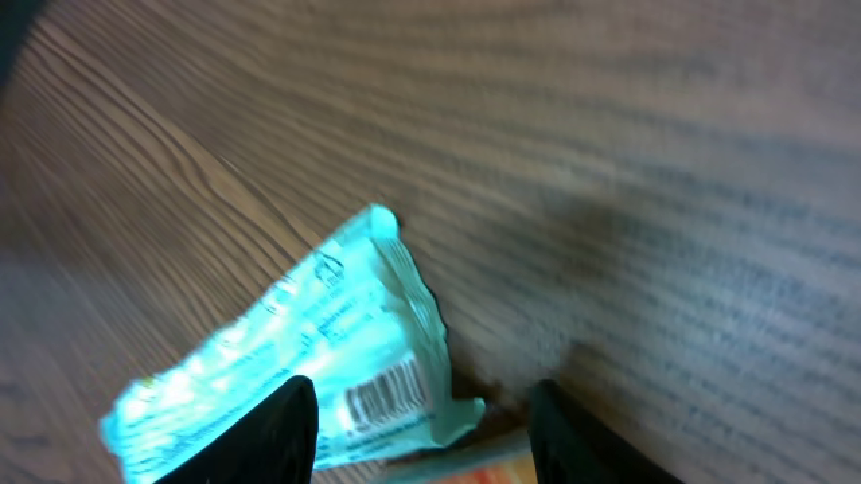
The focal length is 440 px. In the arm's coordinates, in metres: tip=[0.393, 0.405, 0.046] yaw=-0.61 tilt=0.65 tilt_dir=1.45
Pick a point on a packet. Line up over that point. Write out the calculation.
Packet: at (342, 327)
Going straight down, the gripper lands at: (479, 366)
Gap right in the picture ≈ -0.038 m
Gap up in the picture ≈ 0.012 m
Picture right, in the arm's axes = (cos(yaw), sin(yaw)) = (cos(-0.61), sin(-0.61)) = (0.820, -0.573)
Picture up, in the arm's axes = (-sin(yaw), cos(yaw)) = (0.573, 0.820)
Move = gap right * picture right + gap up * picture up = -0.038 * (0.820, -0.573) + 0.012 * (0.573, 0.820) = (-0.024, 0.032) m
New position = tip + move = (0.393, 0.405) + (-0.024, 0.032) = (0.369, 0.437) m
Distance to move = sqrt((-0.024)^2 + 0.032^2) = 0.040 m
Lined up to begin with (within 0.02 m)? 0.040 >= 0.02, so no
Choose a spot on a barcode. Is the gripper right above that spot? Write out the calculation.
Barcode: at (386, 397)
Going straight down, the gripper lands at: (479, 366)
Gap right in the picture ≈ -0.023 m
Gap up in the picture ≈ -0.007 m
Picture right, in the arm's axes = (cos(yaw), sin(yaw)) = (cos(-0.61), sin(-0.61)) = (0.820, -0.573)
Picture up, in the arm's axes = (-sin(yaw), cos(yaw)) = (0.573, 0.820)
Move = gap right * picture right + gap up * picture up = -0.023 * (0.820, -0.573) + (-0.007) * (0.573, 0.820) = (-0.023, 0.007) m
New position = tip + move = (0.393, 0.405) + (-0.023, 0.007) = (0.370, 0.412) m
Distance to move = sqrt((-0.023)^2 + 0.007^2) = 0.024 m
Lined up (within 0.02 m)? 0.024 >= 0.02, so no
